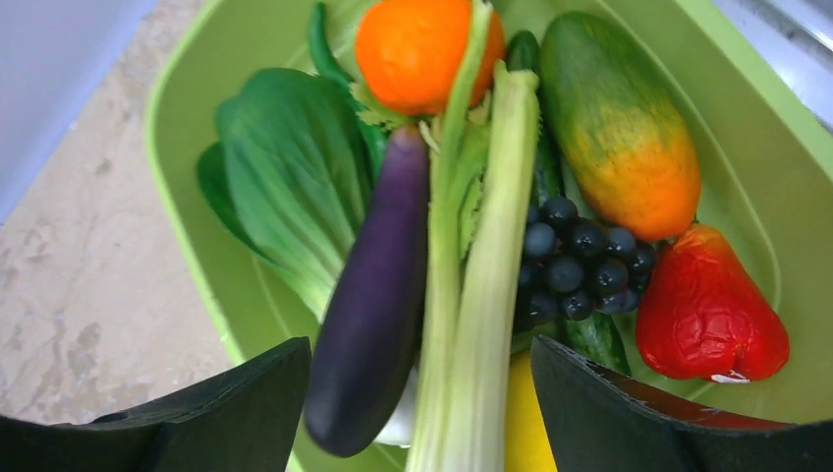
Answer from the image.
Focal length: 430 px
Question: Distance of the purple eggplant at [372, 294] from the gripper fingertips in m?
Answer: The gap is 0.061 m.

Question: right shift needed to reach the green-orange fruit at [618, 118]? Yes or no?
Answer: Yes

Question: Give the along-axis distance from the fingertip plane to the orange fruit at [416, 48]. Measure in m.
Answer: 0.135 m from the fingertips.

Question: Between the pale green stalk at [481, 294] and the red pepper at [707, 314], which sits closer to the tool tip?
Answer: The pale green stalk is closer.

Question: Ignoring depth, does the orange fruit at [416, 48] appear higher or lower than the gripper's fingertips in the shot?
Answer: In the shot, the orange fruit at [416, 48] appears higher than the gripper's fingertips.

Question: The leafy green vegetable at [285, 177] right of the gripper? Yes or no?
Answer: No

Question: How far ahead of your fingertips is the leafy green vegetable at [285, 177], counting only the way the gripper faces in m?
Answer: About 0.118 m, forward only.

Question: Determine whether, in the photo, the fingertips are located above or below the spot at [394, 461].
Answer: The fingertips appear above the spot at [394, 461] in the photo.

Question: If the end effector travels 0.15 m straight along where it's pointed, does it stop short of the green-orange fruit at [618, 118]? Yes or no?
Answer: No

